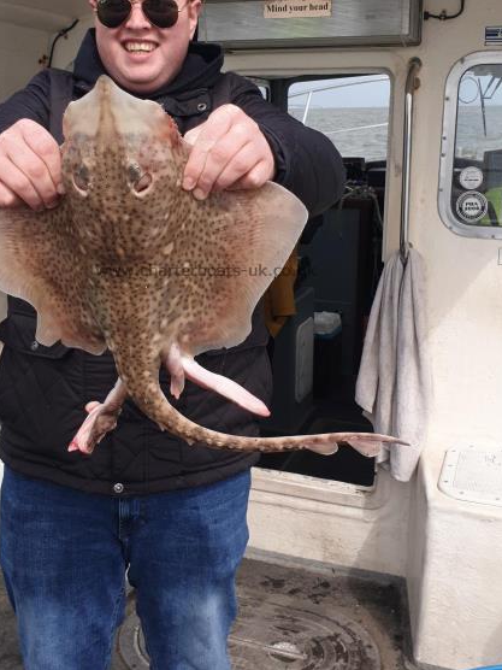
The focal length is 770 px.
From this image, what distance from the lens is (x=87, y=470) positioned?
2.34 m

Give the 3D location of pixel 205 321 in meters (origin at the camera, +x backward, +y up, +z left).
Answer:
(-1.95, 0.04, 0.12)

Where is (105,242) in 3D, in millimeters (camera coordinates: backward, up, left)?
(-1706, 207, 328)

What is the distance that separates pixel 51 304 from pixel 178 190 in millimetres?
509

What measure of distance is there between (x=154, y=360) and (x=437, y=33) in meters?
3.05

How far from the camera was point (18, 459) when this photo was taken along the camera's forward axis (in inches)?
95.2

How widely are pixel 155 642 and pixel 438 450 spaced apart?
227 centimetres

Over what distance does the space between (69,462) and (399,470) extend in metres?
2.34

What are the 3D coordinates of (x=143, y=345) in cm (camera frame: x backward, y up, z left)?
(-188, -2, 26)

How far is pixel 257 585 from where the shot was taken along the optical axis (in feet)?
15.3

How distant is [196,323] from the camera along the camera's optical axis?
195cm

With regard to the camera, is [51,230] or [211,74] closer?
[51,230]

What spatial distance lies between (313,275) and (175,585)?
220 inches

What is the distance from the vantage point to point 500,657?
12.9 ft

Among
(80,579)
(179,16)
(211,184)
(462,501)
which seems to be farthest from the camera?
(462,501)

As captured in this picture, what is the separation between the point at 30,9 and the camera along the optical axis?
429 centimetres

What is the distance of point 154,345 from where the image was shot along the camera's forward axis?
1.89m

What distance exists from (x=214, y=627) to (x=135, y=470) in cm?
62

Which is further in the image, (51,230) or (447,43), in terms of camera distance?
(447,43)

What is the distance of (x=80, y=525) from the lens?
2415mm

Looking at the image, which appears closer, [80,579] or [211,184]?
[211,184]

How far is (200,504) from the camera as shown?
7.98ft

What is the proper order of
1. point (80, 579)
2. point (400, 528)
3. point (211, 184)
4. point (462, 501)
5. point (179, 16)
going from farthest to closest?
1. point (400, 528)
2. point (462, 501)
3. point (80, 579)
4. point (179, 16)
5. point (211, 184)
